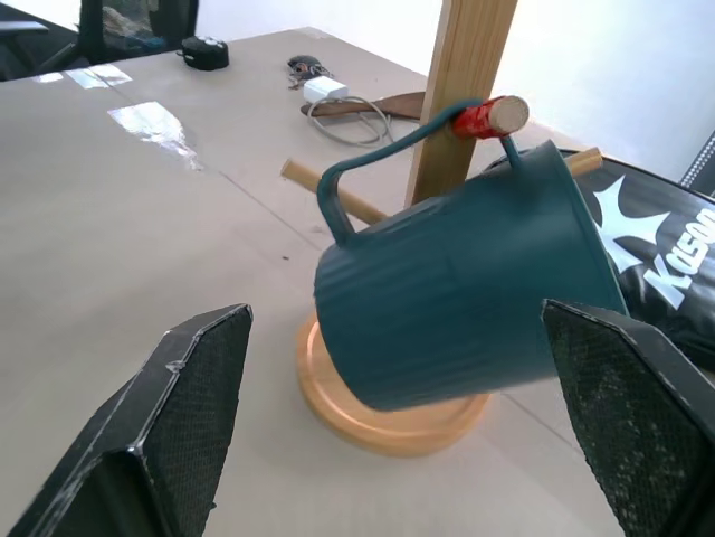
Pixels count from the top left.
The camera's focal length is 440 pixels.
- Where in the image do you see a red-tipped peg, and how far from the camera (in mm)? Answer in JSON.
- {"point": [488, 116], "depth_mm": 144}
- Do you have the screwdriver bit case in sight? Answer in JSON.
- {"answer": false}
